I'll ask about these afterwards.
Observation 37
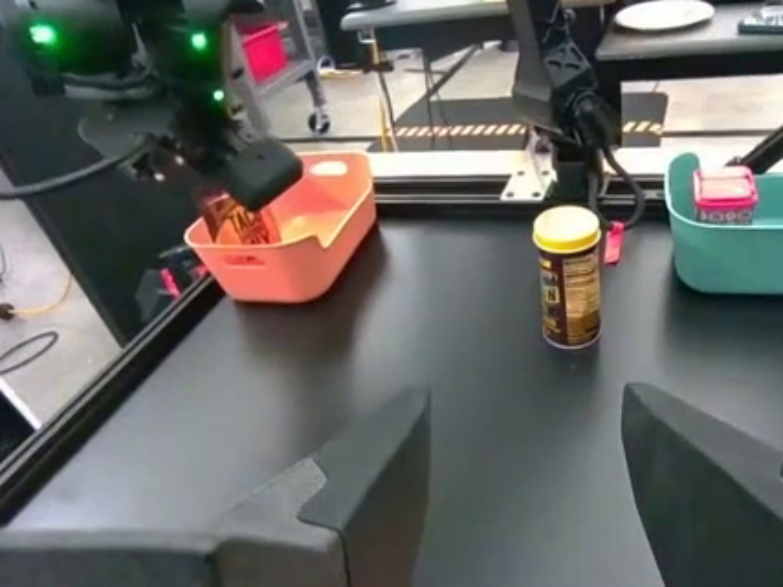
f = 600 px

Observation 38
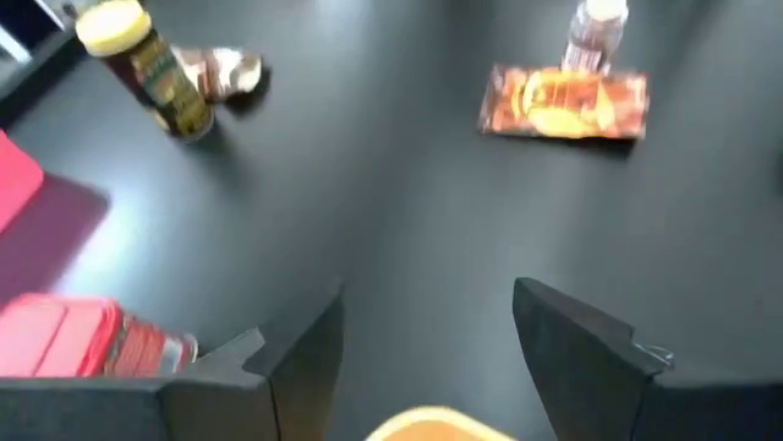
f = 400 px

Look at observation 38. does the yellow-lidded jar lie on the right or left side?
left

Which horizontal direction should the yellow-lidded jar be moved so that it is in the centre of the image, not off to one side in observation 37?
left

